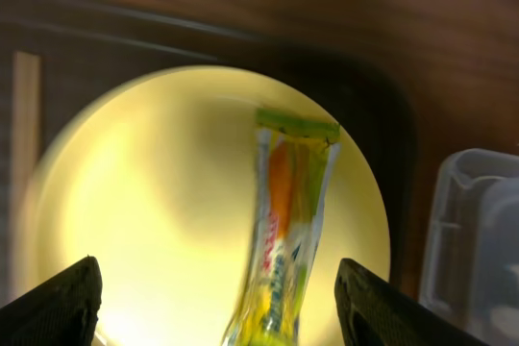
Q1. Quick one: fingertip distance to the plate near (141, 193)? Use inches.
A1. 3.7

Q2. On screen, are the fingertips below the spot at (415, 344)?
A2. no

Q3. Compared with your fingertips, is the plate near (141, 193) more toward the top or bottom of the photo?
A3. top

